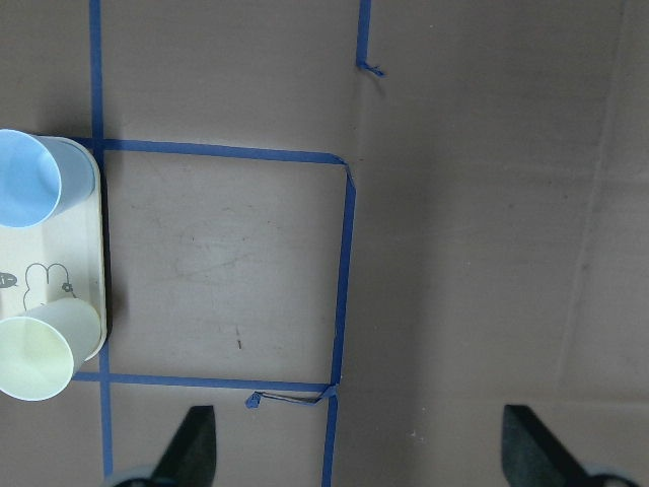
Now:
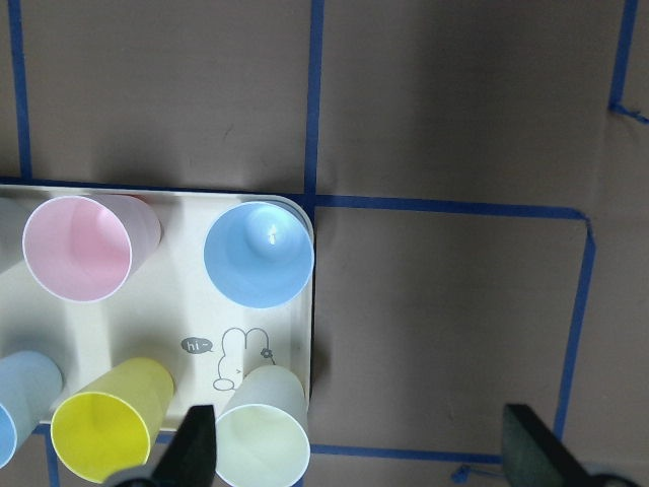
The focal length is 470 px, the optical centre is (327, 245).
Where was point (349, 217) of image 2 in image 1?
[135, 160]
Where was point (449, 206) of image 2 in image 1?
[224, 151]
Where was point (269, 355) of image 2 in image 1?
[69, 289]
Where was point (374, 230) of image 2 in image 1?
[159, 172]
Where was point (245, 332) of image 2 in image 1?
[47, 267]
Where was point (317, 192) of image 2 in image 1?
[105, 136]
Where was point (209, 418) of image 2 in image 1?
on the gripper
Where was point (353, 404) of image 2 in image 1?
[151, 335]
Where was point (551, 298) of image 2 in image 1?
[321, 236]
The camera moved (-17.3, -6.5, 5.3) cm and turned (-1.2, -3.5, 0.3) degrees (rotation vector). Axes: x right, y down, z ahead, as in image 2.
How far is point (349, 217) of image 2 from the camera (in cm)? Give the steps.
Same point in image 1: (135, 160)
Lens distortion: small
Without the rotation = (135, 160) rotated by (1.2, 3.5, -0.3) degrees = (167, 153)
Shift in x = 167 - 349 = -182 px
Pixels from centre = 167 - 327 = -160 px
Depth = (focal length * move right - pixels from centre * move ahead) / shift = (470 * (-17.3) - (-160) * 5.3) / (-182) = (-8131 - (-848)) / (-182) = -7283 / (-182) = 40.0 cm
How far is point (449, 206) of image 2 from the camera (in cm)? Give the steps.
Same point in image 1: (224, 151)
Lens distortion: small
Without the rotation = (224, 151) rotated by (1.2, 3.5, -0.3) degrees = (253, 142)
Shift in x = 253 - 449 = -196 px
Pixels from centre = 253 - 327 = -74 px
Depth = (focal length * move right - pixels from centre * move ahead) / shift = (470 * (-17.3) - (-74) * 5.3) / (-196) = (-8131 - (-392.2)) / (-196) = -7738.8 / (-196) = 39.5 cm
